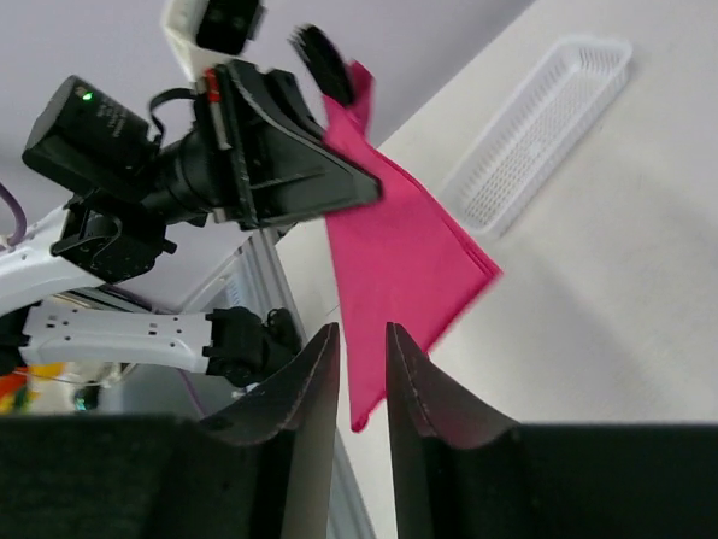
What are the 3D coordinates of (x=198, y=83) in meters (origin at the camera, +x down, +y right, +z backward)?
(-0.111, -0.096, -0.284)

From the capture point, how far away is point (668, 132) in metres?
0.492

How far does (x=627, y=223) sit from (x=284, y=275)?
1.671 ft

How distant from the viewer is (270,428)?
0.234 ft

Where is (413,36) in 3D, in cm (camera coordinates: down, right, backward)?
(-35.5, 8.4, -72.1)

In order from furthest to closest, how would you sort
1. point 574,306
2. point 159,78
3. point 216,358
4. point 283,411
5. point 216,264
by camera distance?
point 216,264 > point 159,78 > point 216,358 > point 574,306 > point 283,411

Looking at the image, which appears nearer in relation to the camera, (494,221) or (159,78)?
(494,221)

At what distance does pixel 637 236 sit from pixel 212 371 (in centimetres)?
50.2

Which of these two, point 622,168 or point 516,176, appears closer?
point 622,168

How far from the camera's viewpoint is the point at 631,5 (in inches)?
23.09

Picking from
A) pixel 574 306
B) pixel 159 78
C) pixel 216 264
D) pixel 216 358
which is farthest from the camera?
pixel 216 264

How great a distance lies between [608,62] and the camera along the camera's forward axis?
56.2 centimetres

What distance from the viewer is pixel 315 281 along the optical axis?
2.410 feet

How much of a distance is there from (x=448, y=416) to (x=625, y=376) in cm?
42.1

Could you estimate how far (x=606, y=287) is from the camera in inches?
18.29

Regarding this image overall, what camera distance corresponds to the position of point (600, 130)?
540mm

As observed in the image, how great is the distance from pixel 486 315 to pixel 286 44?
46.2 centimetres

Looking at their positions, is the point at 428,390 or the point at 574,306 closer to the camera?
the point at 428,390

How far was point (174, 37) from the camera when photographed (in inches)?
11.18

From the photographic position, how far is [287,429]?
0.229 feet

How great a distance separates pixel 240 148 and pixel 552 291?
364 mm

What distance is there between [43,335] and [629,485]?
0.590m

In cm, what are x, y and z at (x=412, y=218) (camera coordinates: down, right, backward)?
(-2.6, 2.8, -24.7)
